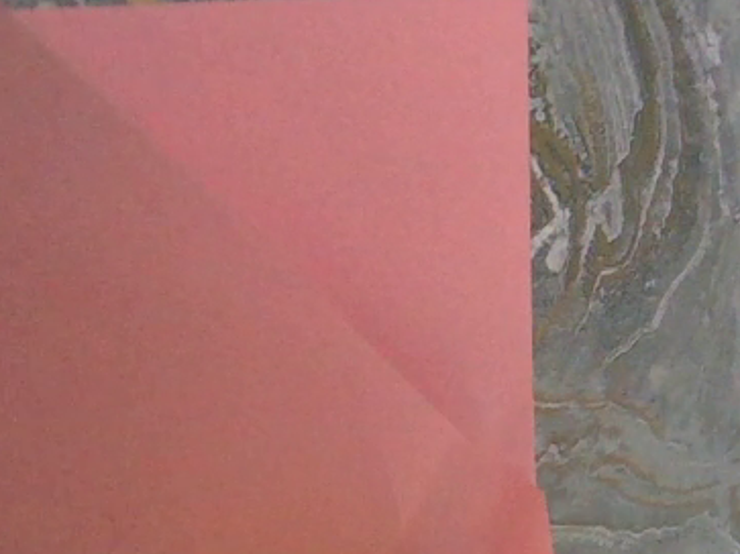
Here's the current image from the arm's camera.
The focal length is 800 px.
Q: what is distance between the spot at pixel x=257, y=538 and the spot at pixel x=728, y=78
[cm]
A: 9.6
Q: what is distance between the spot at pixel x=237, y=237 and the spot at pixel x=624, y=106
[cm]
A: 5.9
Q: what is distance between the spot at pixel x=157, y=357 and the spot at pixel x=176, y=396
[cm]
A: 0.4
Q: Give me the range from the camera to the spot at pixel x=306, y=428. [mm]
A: 74
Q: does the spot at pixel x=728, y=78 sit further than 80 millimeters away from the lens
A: Yep
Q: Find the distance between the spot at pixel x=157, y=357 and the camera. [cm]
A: 6.4
